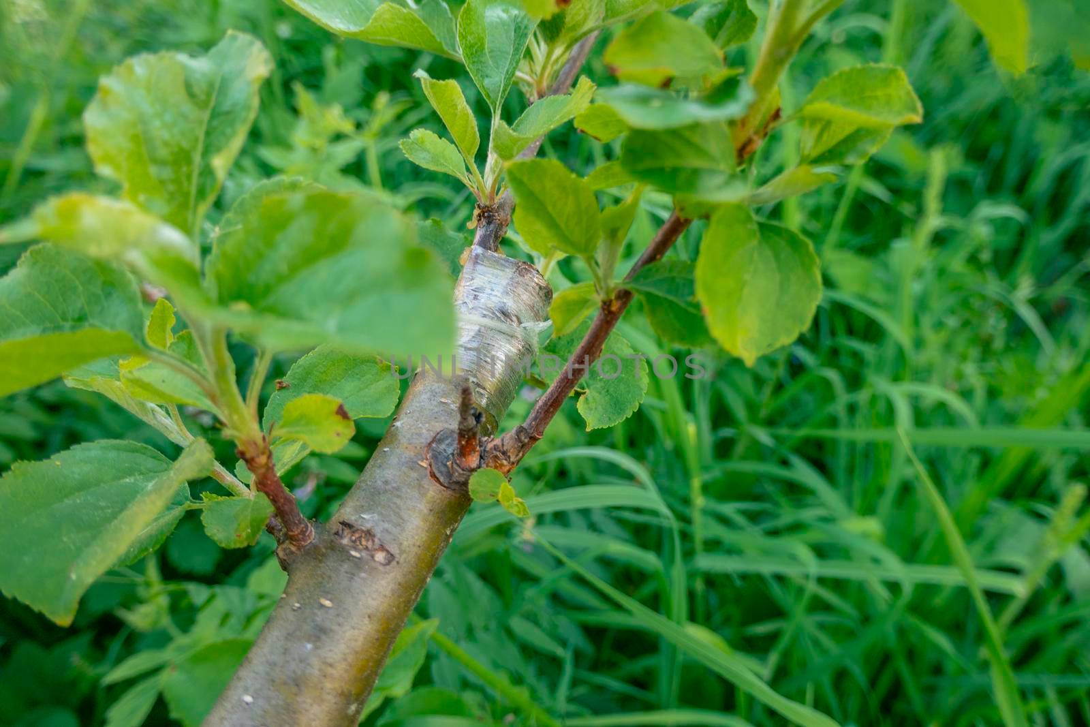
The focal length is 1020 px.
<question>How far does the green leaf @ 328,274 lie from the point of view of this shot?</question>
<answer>0.189 metres</answer>
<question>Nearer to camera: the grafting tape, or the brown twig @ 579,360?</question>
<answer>the brown twig</answer>
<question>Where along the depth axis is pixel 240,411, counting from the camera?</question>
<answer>0.229 metres</answer>
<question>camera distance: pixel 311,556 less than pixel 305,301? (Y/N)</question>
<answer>N</answer>
